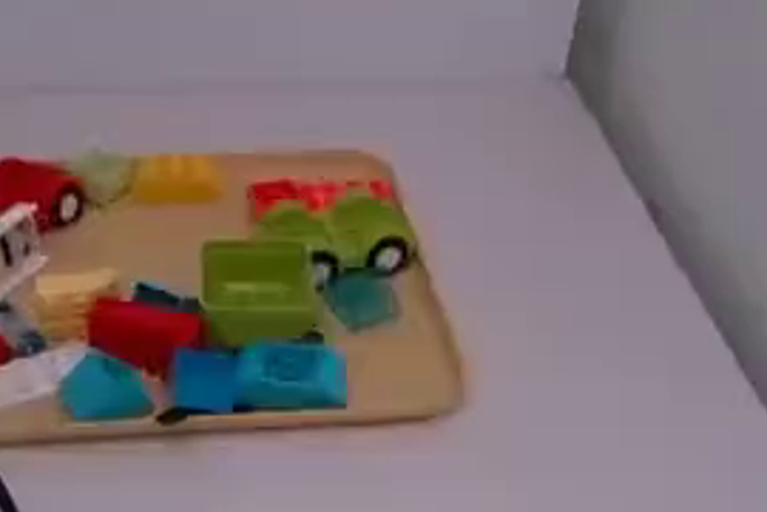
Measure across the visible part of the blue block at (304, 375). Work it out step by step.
Actual span ≈ 5.9 cm
Opposite edges: (237, 375), (345, 375)
Span in the image = 345 - 237 = 108 px
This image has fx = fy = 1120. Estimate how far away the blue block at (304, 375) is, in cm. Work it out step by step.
Depth = focal length · actual span / span in the image = 1120 · 5.9 / 108 = 61.2 cm
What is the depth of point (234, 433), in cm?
60.0
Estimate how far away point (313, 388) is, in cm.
59.8
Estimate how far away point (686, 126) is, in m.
0.760
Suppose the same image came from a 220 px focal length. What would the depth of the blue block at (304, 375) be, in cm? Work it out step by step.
Depth = focal length · actual span / span in the image = 220 · 5.9 / 108 = 12.0 cm
